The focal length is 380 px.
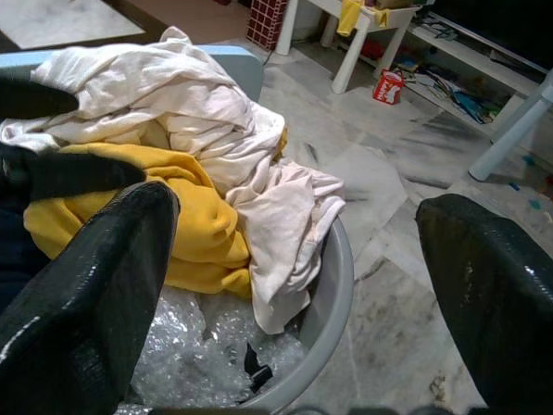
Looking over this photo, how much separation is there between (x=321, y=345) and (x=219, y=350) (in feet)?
0.257

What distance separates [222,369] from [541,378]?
0.798 ft

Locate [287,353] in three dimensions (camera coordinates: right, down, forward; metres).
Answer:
(0.009, 0.126, 0.326)

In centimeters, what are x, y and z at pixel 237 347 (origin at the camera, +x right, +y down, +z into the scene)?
(-3.1, 11.2, 30.3)

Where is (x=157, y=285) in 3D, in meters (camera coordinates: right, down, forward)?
(-0.028, 0.018, 0.089)

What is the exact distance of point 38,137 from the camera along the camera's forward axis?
0.339m

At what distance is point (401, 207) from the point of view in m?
1.416

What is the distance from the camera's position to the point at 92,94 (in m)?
0.348

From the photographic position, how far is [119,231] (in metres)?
0.070

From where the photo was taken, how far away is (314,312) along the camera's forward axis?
358 mm

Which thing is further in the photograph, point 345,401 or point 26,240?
point 345,401

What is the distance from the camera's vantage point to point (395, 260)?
1228 mm

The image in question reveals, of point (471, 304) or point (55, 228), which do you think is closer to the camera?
point (471, 304)

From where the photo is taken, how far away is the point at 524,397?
0.065 metres

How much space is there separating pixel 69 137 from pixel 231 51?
23.3 centimetres

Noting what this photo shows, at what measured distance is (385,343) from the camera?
101.7 cm

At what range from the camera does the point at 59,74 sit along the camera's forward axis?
1.151 feet

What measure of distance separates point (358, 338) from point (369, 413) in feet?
3.367

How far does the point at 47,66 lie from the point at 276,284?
0.294 metres

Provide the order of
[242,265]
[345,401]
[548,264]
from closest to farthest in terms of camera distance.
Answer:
[548,264] < [242,265] < [345,401]

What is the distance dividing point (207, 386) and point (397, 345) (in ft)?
2.921

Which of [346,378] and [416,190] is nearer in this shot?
[346,378]

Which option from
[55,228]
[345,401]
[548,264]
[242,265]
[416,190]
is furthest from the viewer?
[416,190]
